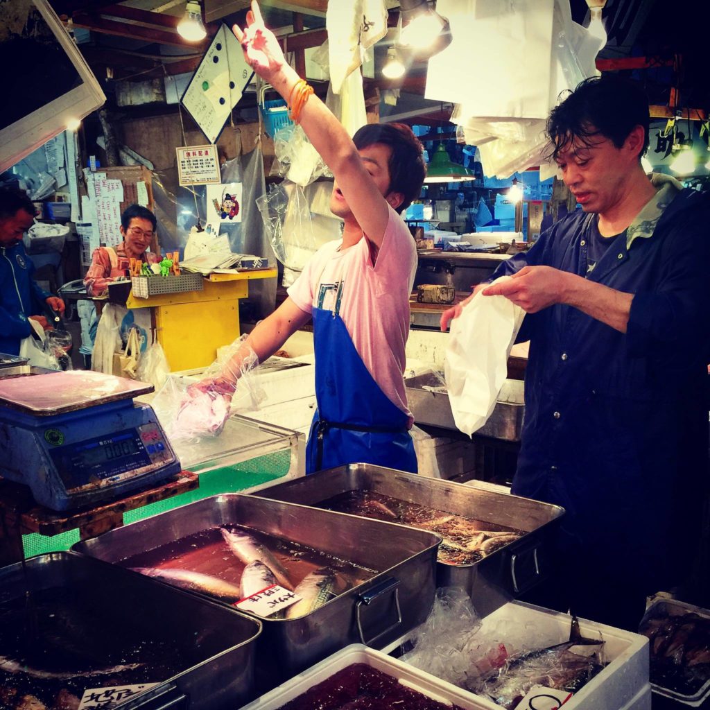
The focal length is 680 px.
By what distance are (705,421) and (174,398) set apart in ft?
7.73

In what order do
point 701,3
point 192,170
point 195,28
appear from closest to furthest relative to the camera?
point 701,3 < point 195,28 < point 192,170

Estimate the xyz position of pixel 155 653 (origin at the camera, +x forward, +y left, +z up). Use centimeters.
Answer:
(149, 43, -65)

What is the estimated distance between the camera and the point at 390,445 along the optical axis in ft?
9.16

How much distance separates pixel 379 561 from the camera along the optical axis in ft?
6.27

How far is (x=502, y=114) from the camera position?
9.23 feet

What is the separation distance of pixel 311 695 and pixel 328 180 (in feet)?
21.1

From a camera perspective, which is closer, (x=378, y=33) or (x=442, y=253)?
(x=378, y=33)

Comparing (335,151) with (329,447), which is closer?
(335,151)

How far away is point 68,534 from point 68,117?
1448mm

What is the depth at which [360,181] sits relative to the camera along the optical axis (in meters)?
2.41

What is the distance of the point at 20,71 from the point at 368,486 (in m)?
1.73

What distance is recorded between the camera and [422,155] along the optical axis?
2943 millimetres

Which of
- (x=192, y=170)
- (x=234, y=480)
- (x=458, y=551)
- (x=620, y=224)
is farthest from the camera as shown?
(x=192, y=170)

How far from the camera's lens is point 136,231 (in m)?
7.07

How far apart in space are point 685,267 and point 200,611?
179 cm

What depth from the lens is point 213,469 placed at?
2.84 meters

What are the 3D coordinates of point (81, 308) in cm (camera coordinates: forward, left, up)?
(981, 392, 67)

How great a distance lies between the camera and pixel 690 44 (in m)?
4.05

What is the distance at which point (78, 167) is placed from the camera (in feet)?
34.2

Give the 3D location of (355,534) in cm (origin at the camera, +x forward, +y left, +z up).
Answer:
(197, 0, -52)

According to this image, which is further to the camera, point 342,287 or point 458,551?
point 342,287

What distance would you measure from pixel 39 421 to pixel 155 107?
9.06 m
